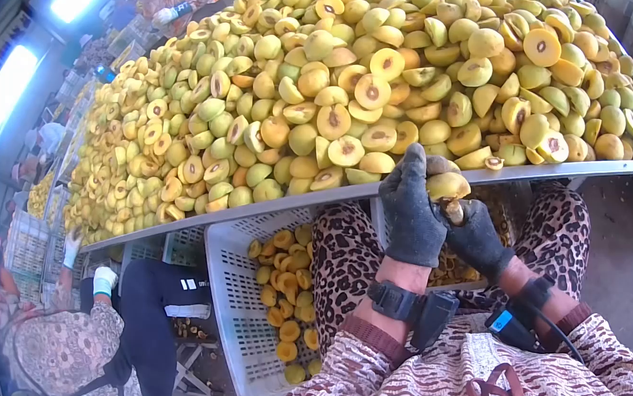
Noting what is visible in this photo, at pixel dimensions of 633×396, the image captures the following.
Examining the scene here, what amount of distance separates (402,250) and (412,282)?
3.8 cm

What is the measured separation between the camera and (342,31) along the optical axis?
0.557 meters

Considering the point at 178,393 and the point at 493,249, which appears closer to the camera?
the point at 493,249

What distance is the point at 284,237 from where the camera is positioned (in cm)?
92.5

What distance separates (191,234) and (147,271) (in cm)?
33.2

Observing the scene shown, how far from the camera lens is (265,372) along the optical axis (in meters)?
0.727

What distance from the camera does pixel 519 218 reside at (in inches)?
22.30

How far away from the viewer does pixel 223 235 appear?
2.824 feet

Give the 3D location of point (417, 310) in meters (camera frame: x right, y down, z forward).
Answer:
(0.110, 0.124, 0.291)

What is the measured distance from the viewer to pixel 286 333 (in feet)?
2.730

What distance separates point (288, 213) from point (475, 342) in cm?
70.5

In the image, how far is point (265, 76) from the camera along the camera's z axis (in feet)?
1.919

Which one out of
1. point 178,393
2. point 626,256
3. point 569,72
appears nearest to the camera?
point 569,72

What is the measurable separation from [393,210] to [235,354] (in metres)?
0.599

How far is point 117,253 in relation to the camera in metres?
1.103

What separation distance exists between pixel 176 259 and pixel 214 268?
32.8cm

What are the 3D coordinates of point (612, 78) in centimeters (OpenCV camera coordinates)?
(53.9, -27.2, 31.0)

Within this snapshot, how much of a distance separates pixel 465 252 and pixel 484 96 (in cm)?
26.5

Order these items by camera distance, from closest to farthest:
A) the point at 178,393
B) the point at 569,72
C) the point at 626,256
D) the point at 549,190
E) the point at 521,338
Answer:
1. the point at 521,338
2. the point at 569,72
3. the point at 549,190
4. the point at 626,256
5. the point at 178,393

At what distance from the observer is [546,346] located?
232mm

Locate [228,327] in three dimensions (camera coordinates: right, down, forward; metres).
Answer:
(-0.248, 0.326, 0.699)

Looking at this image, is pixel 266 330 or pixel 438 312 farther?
pixel 266 330

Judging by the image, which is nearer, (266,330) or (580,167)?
(580,167)
